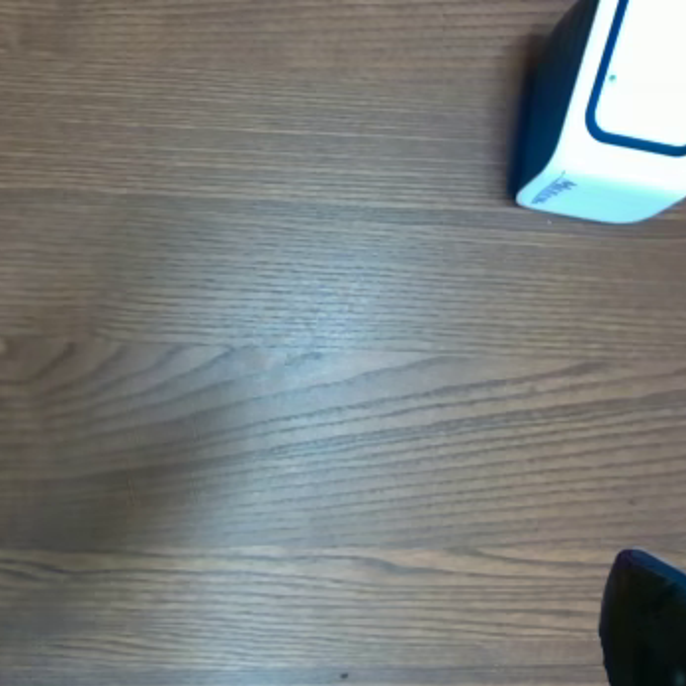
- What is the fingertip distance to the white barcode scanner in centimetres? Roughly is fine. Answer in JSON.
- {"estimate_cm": 37}
